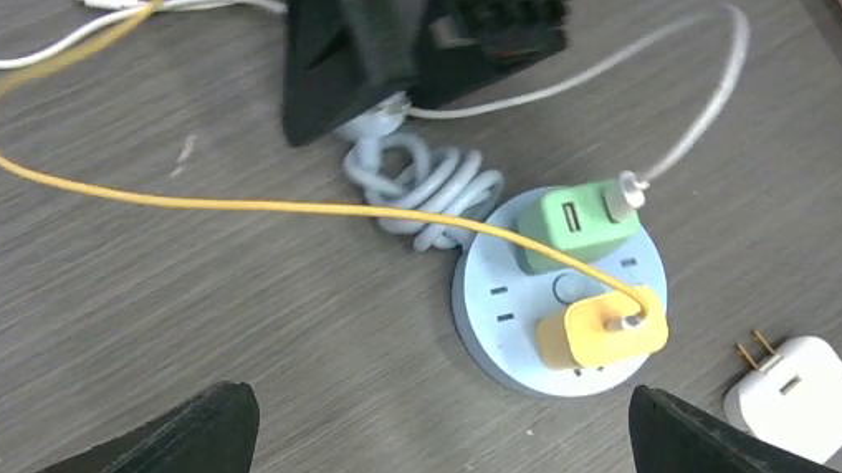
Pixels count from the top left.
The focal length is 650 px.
If the camera pans left, does the green plug near <571, 220> leave the frame later or earlier than whatever is at the centre right now?
(A) later
(B) earlier
(B) earlier
Should someone behind the camera, looking the same way, grab the yellow plug near <599, 331> with their right or left hand to avoid reaching across their body?
(A) right
(B) left
(A) right
Stitching this image onto the left end of a panorama, would the green plug near <571, 220> sit nearer the stitch line than the far edge?
(A) no
(B) yes
(B) yes
Does the yellow plug near <599, 331> come after or before the image centre in a right-to-left scan?
(A) before
(B) after
(A) before
